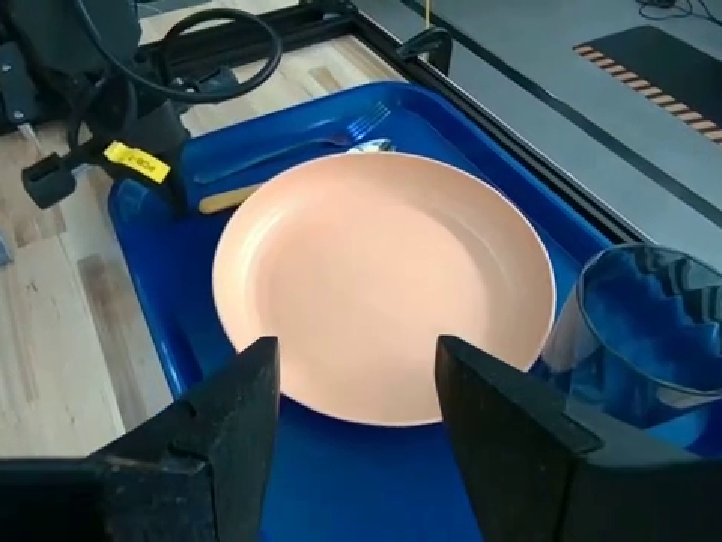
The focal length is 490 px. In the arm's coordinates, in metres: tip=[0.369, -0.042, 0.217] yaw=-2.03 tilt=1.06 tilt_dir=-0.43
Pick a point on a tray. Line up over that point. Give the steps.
Tray: pixel (366, 484)
Going straight down, the gripper lands: below the picture
Error right in the picture ≈ 0.010 m
Error up in the picture ≈ 0.037 m
Picture right, in the arm's axes = (cos(yaw), sin(yaw)) = (cos(-2.03), sin(-2.03)) = (-0.443, -0.896)
Picture up, in the arm's axes = (-sin(yaw), cos(yaw)) = (0.896, -0.443)
Move = error right × picture right + error up × picture up = 0.010 × (-0.443, -0.896) + 0.037 × (0.896, -0.443) = (0.029, -0.025) m
Target = tip + move = (0.369, -0.042) + (0.029, -0.025) = (0.398, -0.067) m
Length of the move = √(0.029² + (-0.025)²) = 0.038 m
Lined up already (within 0.02 m)? 0.038 ≥ 0.02, so no
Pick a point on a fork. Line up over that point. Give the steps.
Fork: pixel (349, 136)
Going straight down, the gripper lands: below the picture
Error right in the picture ≈ 0.011 m
Error up in the picture ≈ 0.381 m
Picture right, in the arm's axes = (cos(yaw), sin(yaw)) = (cos(-2.03), sin(-2.03)) = (-0.443, -0.896)
Picture up, in the arm's axes = (-sin(yaw), cos(yaw)) = (0.896, -0.443)
Move = error right × picture right + error up × picture up = 0.011 × (-0.443, -0.896) + 0.381 × (0.896, -0.443) = (0.337, -0.179) m
Target = tip + move = (0.369, -0.042) + (0.337, -0.179) = (0.706, -0.221) m
Length of the move = √(0.337² + (-0.179)²) = 0.382 m
Lined up already (within 0.02 m)? 0.382 ≥ 0.02, so no
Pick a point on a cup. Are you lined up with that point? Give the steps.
Cup: pixel (658, 345)
Going straight down, the gripper lands: below the picture
Error right in the picture ≈ 0.176 m
Error up in the picture ≈ 0.090 m
Picture right, in the arm's axes = (cos(yaw), sin(yaw)) = (cos(-2.03), sin(-2.03)) = (-0.443, -0.896)
Picture up, in the arm's axes = (-sin(yaw), cos(yaw)) = (0.896, -0.443)
Move = error right × picture right + error up × picture up = 0.176 × (-0.443, -0.896) + 0.090 × (0.896, -0.443) = (0.003, -0.198) m
Target = tip + move = (0.369, -0.042) + (0.003, -0.198) = (0.372, -0.240) m
Length of the move = √(0.003² + (-0.198)²) = 0.198 m
Lined up (within 0.02 m)? 0.198 ≥ 0.02, so no
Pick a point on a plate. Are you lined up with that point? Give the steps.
Plate: pixel (379, 256)
Going straight down, the gripper lands: below the picture
Error right in the picture ≈ 0.030 m
Error up in the picture ≈ 0.213 m
Picture right, in the arm's axes = (cos(yaw), sin(yaw)) = (cos(-2.03), sin(-2.03)) = (-0.443, -0.896)
Picture up, in the arm's axes = (-sin(yaw), cos(yaw)) = (0.896, -0.443)
Move = error right × picture right + error up × picture up = 0.030 × (-0.443, -0.896) + 0.213 × (0.896, -0.443) = (0.178, -0.121) m
Target = tip + move = (0.369, -0.042) + (0.178, -0.121) = (0.547, -0.163) m
Length of the move = √(0.178² + (-0.121)²) = 0.215 m
Lined up (within 0.02 m)? 0.215 ≥ 0.02, so no
